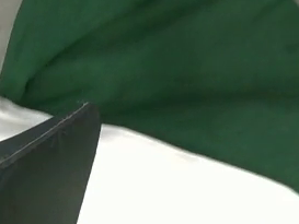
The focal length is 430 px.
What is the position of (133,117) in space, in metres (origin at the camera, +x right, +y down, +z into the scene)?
(-0.011, 0.003, 0.315)

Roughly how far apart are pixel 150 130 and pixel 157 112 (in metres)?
0.013

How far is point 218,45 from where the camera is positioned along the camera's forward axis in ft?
1.012

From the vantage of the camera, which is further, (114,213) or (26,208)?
(114,213)

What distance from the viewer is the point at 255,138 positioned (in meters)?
0.314

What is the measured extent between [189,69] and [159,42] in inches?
1.15

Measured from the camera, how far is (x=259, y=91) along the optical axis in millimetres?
310

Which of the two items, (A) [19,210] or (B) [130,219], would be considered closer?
(A) [19,210]

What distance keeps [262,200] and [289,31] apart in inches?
5.06

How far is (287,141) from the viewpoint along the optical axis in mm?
312

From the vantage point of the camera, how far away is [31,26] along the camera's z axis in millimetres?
299

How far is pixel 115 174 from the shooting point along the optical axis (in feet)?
1.060

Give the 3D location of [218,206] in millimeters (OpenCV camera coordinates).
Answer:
(52, 70, 324)

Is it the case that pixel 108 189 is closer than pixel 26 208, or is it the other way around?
pixel 26 208

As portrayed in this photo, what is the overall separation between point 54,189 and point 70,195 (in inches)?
0.51

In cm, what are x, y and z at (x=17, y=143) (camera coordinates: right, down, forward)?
(-3.1, 0.7, 11.2)

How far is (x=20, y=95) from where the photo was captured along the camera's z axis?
1.051 feet

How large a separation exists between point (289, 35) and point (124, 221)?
18.1 cm

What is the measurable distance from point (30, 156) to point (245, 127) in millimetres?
229

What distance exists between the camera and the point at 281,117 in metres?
0.310

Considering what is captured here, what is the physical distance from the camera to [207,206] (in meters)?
0.324
